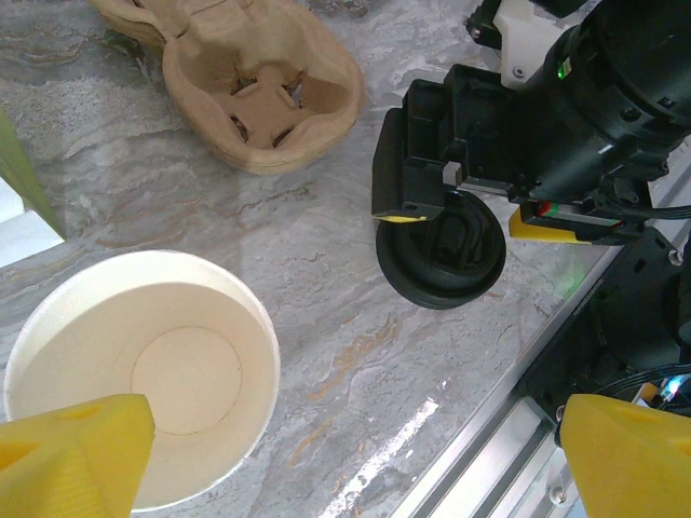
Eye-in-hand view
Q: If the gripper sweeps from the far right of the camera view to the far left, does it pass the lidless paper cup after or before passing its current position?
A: after
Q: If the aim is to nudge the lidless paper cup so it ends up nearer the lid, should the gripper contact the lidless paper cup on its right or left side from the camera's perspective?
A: left
